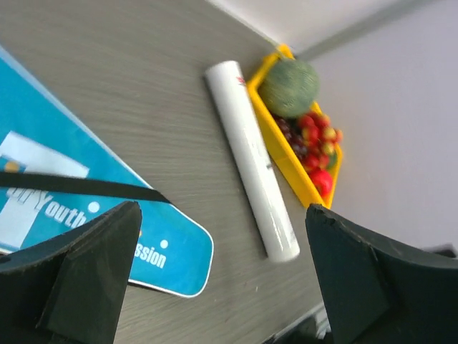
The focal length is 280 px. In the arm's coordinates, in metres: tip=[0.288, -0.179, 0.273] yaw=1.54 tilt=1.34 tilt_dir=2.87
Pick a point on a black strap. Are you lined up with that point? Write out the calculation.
Black strap: pixel (24, 180)
Going straight down, the gripper lands at: (63, 246)
Gap right in the image ≈ -0.057 m
Gap up in the image ≈ 0.055 m
Image right, in the arm's axes = (cos(yaw), sin(yaw)) = (cos(1.54), sin(1.54)) = (0.031, 1.000)
Image up, in the arm's axes = (-sin(yaw), cos(yaw)) = (-1.000, 0.031)
Move = gap right * image right + gap up * image up = -0.057 * (0.031, 1.000) + 0.055 * (-1.000, 0.031) = (-0.057, -0.055) m
New position = tip + move = (0.288, -0.179) + (-0.057, -0.055) = (0.231, -0.234) m
Length of the move = sqrt((-0.057)^2 + (-0.055)^2) = 0.079 m
Lined up (within 0.02 m)? 0.079 >= 0.02, so no
